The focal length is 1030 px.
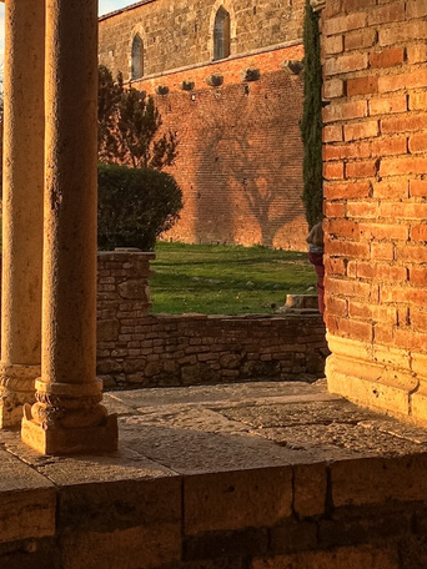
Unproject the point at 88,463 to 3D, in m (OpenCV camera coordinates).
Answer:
(-0.40, 0.57, 3.37)

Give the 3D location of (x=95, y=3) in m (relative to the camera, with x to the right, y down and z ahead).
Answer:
(-0.41, -0.99, 3.51)

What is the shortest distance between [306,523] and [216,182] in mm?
20621

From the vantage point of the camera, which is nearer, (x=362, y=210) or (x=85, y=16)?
(x=85, y=16)

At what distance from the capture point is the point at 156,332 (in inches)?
438

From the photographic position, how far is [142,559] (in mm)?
3262

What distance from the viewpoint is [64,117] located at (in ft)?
11.4

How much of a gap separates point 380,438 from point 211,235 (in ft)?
67.6

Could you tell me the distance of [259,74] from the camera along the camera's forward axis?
22.2 meters

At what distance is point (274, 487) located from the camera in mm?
3434

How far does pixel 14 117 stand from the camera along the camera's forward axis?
3789 millimetres

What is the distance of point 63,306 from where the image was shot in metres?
3.54

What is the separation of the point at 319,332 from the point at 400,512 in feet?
25.5

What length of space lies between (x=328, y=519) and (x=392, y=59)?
1.83m

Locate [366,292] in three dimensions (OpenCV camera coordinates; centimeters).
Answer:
(63, 2, 447)

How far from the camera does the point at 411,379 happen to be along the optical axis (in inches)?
166

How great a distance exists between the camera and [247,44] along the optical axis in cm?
2427

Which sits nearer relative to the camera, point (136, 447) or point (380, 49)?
point (136, 447)

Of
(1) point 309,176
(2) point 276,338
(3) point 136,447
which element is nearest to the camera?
(3) point 136,447

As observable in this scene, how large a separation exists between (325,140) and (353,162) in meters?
0.23

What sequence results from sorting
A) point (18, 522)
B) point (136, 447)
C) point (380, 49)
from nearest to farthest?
point (18, 522) → point (136, 447) → point (380, 49)

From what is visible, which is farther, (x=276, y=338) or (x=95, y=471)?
(x=276, y=338)

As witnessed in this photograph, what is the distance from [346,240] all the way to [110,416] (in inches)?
58.1
